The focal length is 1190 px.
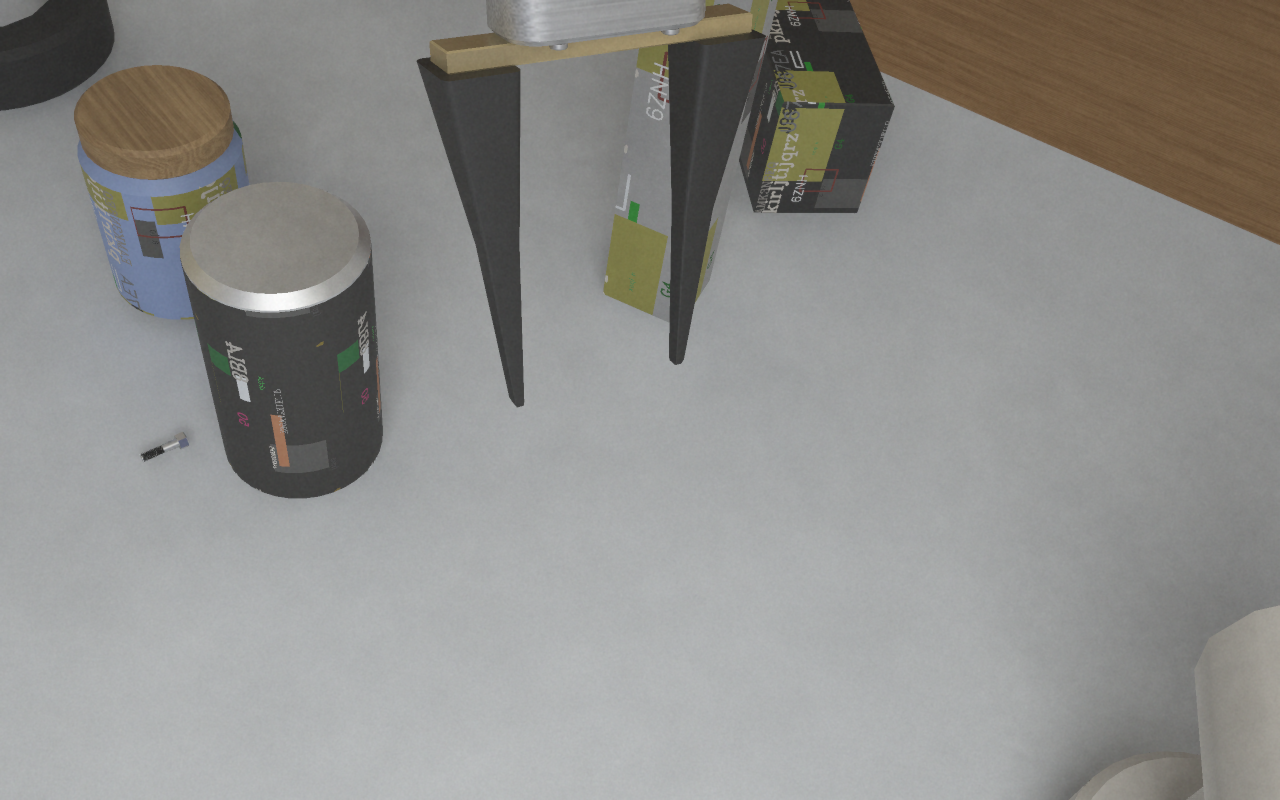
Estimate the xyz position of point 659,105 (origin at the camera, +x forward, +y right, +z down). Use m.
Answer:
(0.502, 0.008, -0.124)

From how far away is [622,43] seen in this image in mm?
327

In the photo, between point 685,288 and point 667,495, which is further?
point 667,495

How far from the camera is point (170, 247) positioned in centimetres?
51.0

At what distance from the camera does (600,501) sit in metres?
0.517

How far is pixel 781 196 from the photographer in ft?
2.112

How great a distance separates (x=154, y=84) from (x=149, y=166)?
1.81 inches

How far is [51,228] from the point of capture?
57.8cm

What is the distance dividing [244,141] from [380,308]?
14.3cm

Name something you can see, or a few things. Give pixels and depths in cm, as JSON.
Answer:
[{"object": "jar", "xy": [155, 173], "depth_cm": 48.2}, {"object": "bolt", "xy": [167, 447], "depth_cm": 50.1}]

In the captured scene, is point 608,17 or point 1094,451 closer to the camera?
point 608,17

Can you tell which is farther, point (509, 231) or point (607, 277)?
point (607, 277)

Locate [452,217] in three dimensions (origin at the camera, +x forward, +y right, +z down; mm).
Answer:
(619, -98, -95)

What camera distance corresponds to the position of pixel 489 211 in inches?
13.05

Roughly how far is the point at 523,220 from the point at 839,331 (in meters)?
0.174

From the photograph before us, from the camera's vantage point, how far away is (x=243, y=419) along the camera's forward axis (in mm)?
457

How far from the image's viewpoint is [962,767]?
46.0cm
